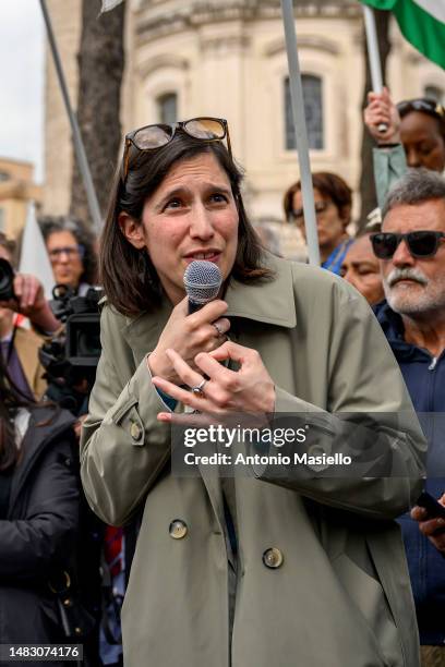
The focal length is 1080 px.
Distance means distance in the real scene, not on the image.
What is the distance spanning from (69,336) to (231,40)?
103 feet

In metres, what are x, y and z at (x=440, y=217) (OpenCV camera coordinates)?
(0.71, -0.38, 3.52)

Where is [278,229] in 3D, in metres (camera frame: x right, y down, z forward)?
(1.54, -2.85, 29.50)

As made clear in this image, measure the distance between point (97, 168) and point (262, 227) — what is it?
3507 mm

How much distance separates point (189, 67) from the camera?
34.1 m

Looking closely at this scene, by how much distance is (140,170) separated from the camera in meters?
2.49

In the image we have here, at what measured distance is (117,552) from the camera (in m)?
4.16

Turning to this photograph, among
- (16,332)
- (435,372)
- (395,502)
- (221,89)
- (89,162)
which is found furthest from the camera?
(221,89)

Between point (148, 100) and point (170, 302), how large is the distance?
3353cm

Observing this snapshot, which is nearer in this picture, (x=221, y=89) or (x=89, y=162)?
(x=89, y=162)

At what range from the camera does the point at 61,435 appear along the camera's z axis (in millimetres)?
3609

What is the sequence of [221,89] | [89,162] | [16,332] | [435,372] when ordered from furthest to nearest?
[221,89], [89,162], [16,332], [435,372]

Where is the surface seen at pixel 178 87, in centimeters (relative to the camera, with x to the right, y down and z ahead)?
(-142, -790, 3462)

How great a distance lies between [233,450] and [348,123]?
3263 cm

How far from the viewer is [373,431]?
221cm

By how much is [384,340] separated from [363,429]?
0.26 m

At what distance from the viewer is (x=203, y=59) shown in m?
33.7

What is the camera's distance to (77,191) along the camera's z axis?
9195 mm

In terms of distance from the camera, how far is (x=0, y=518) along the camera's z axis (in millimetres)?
3449

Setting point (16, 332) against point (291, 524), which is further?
point (16, 332)

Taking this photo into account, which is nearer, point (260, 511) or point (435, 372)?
point (260, 511)

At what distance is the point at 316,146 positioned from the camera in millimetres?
33969

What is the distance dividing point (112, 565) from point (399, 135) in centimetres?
222
